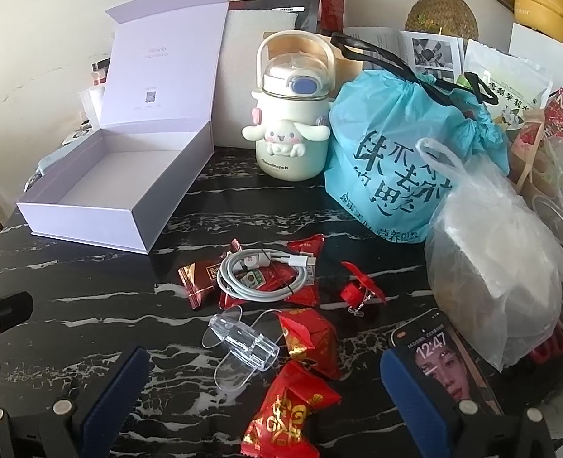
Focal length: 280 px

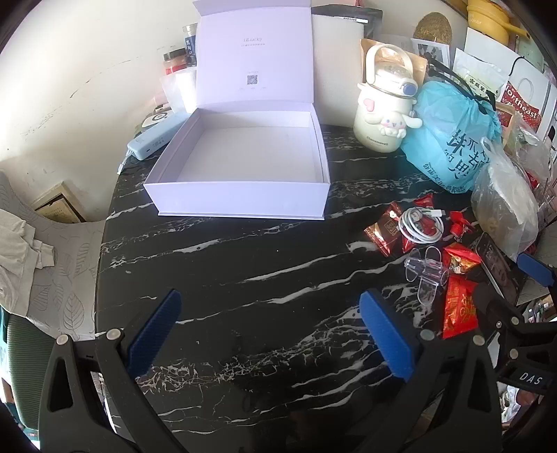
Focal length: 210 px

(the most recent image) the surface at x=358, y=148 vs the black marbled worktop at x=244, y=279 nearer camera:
the black marbled worktop at x=244, y=279
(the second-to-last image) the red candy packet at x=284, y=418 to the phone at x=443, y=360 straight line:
149 millimeters
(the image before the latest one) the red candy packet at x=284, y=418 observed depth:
140 millimeters
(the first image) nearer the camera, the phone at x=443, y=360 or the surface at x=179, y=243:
the phone at x=443, y=360
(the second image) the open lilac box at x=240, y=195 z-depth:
235 millimeters
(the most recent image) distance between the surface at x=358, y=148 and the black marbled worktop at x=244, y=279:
300 millimeters
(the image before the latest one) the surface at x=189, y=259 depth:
270 millimeters
